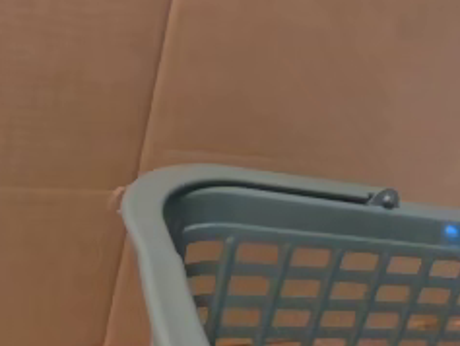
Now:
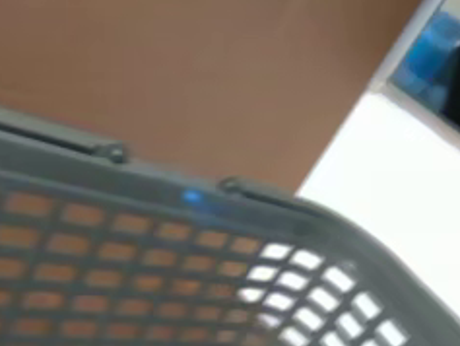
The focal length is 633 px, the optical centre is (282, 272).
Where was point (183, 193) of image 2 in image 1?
[452, 229]
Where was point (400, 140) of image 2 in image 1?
out of view
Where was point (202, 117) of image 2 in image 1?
[453, 153]
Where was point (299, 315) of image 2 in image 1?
out of view
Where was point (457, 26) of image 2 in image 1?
out of view
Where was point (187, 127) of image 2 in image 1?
[438, 165]
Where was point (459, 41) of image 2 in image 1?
out of view
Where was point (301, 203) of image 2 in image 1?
out of view
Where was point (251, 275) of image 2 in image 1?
out of view
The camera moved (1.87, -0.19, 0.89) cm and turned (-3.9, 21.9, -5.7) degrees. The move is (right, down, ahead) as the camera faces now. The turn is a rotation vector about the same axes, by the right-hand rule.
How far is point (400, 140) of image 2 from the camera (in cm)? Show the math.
In image 1: out of view, so can't triangulate
Depth ≈ 82.8 cm
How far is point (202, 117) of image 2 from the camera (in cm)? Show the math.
In image 1: (453, 153)
Lens distortion: small
Without the rotation = (453, 153) rotated by (3.9, -21.9, 5.7) degrees = (221, 117)
Shift in x = 221 - 202 = 19 px
Pixels from centre = 221 - 282 = -61 px
Depth = (focal length * move right - pixels from centre * move ahead) / shift = (633 * 1.87 - (-61) * 0.89) / 19 = (1183.71 - (-54.29)) / 19 = 1238 / 19 = 65.2 cm
